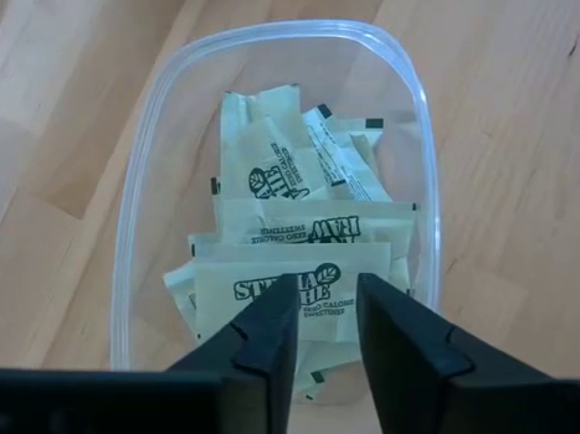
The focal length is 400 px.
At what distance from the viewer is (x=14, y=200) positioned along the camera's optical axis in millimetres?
206

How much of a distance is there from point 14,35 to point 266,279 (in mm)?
223

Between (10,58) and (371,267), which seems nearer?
(371,267)

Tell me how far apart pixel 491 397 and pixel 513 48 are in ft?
0.503

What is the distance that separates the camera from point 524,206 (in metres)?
0.147

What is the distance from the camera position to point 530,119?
0.495ft

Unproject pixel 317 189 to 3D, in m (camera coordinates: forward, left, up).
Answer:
(0.129, -0.009, 0.009)

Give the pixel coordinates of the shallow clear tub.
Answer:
(145,192)

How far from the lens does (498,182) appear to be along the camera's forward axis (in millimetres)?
150

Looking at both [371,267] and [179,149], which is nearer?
[371,267]

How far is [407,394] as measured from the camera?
0.226ft

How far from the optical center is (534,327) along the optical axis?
140 millimetres

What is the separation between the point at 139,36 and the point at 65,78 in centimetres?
4.7

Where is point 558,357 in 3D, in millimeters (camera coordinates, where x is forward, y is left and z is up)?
(137, -90, -48)

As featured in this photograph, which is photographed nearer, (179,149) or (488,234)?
(488,234)

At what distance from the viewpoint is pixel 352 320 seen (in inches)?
4.35

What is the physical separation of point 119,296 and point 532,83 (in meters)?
0.191

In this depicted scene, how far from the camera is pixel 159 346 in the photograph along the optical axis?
17.2 centimetres
